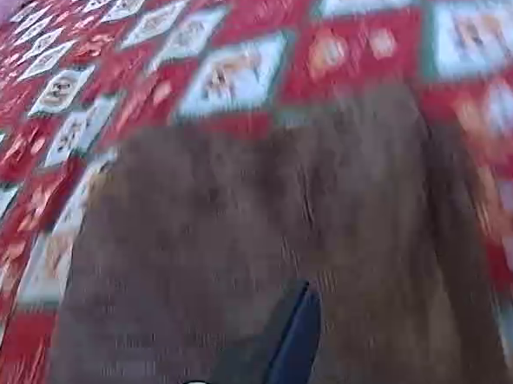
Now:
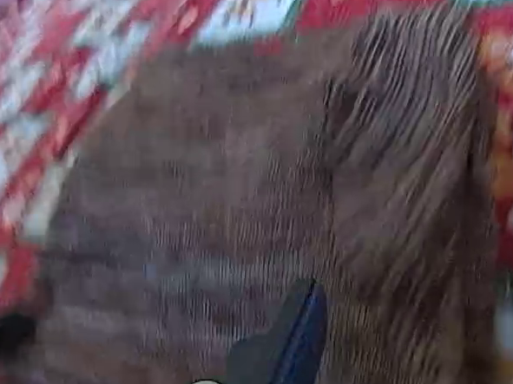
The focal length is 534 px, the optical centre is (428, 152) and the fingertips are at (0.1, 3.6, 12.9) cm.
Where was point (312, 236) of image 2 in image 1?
[322, 276]
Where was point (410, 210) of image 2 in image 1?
[405, 247]
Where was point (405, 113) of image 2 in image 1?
[395, 174]
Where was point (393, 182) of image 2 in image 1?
[388, 229]
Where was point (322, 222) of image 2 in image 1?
[324, 267]
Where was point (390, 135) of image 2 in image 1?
[382, 193]
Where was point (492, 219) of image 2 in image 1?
[484, 252]
